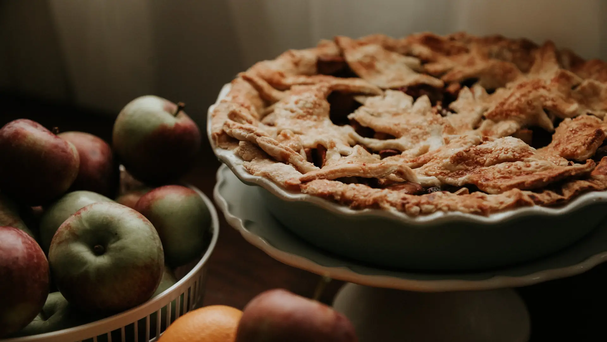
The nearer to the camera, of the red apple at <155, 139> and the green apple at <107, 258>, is the green apple.
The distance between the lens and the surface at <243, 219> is 571 millimetres.
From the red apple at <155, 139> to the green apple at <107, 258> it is 129 millimetres.
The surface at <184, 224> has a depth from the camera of 599 millimetres.
